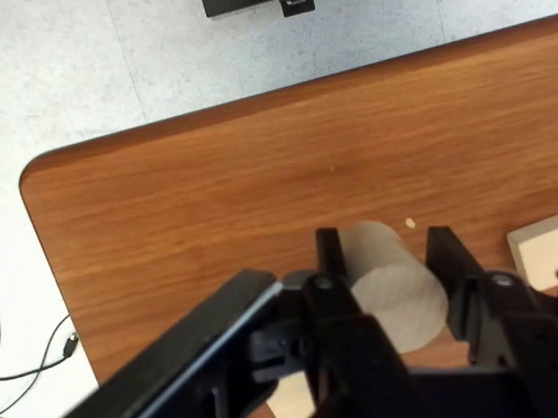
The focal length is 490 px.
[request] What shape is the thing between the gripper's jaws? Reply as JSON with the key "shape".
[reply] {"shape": "cylinder"}
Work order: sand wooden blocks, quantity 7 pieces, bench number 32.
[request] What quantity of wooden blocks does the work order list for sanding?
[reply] 7 pieces
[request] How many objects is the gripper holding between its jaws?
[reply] The gripper is holding one object.
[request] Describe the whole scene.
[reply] A black gripper holds a pale wooden piece above a brown wood-grain tabletop with a rounded corner. Other pale pieces are partly visible on the table, one at the right edge and one beneath the gripper. Beyond the table is a light grey floor, with a thin black cable at the lower left.
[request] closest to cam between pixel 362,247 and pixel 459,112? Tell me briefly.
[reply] Pixel 362,247 is nearer.
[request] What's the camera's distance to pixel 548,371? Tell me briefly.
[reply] Around 82 millimeters.
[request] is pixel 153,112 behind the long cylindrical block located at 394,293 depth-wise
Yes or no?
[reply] yes
